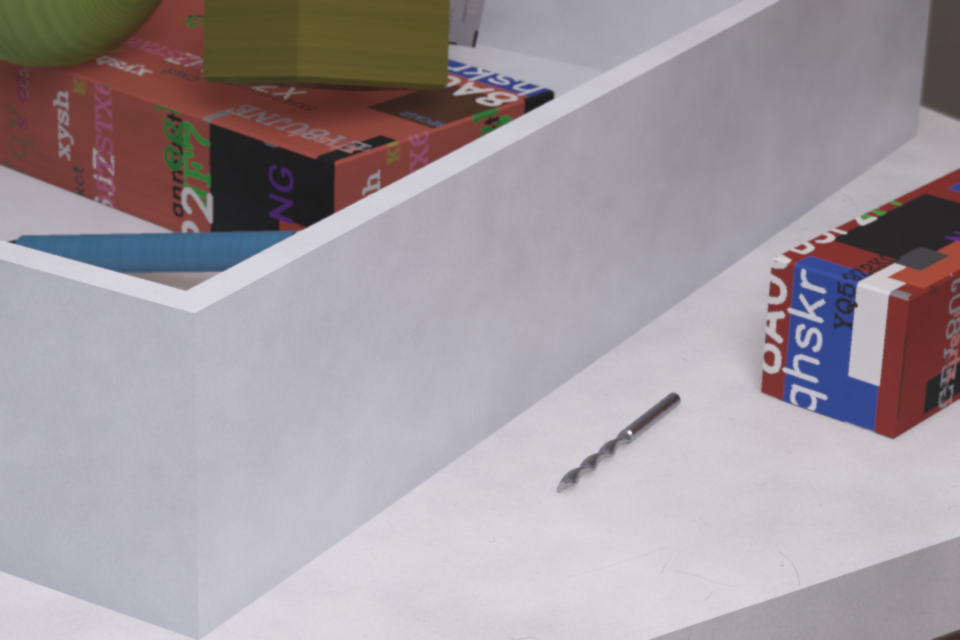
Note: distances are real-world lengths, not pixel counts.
The Euclidean distance from the spot at 326,342 to the spot at 801,322 measures 0.15 metres.
The Euclidean distance from the spot at 202,564 to the spot at 25,485 measures 0.05 metres.
The Euclidean distance from the spot at 73,498 to the spot at 615,332 measures 0.19 metres.
Measured from the camera, the spot at 73,498 is 0.55 metres away.
The z-distance from the camera to the spot at 87,256 is 0.71 metres.
The range from the camera to the spot at 202,564 is 0.54 metres.
The estimated depth of the spot at 615,332 from the camera is 0.70 metres.
Checking the spot at 801,322 against the spot at 326,342, the one with less depth is the spot at 326,342.
